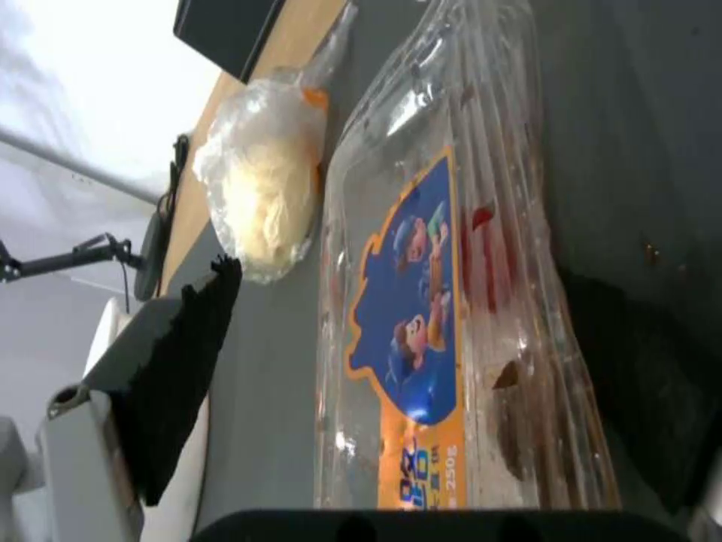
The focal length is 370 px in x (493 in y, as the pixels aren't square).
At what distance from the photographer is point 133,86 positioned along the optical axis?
69.2cm

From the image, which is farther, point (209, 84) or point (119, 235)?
point (119, 235)

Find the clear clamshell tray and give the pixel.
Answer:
(444, 317)

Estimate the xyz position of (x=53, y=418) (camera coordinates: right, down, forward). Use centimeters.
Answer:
(-5.6, 2.0, 6.5)

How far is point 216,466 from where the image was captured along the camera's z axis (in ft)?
1.010

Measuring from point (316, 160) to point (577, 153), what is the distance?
0.534ft

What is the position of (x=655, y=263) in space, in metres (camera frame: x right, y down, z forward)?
(0.085, -0.001, 0.106)

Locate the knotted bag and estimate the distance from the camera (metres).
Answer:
[259, 204], 0.247 metres

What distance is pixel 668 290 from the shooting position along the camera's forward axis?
10.3cm

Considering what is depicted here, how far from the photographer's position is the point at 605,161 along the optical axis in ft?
0.400

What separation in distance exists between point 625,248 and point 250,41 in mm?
464

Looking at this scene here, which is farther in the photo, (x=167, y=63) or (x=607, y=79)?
(x=167, y=63)

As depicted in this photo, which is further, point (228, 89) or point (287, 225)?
point (228, 89)

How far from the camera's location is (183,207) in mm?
664

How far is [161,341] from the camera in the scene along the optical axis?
8.1cm

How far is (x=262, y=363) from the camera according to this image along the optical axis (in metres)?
0.281

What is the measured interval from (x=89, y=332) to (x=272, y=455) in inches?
43.35

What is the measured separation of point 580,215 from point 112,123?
2.924ft

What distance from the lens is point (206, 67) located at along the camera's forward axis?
67.4 cm
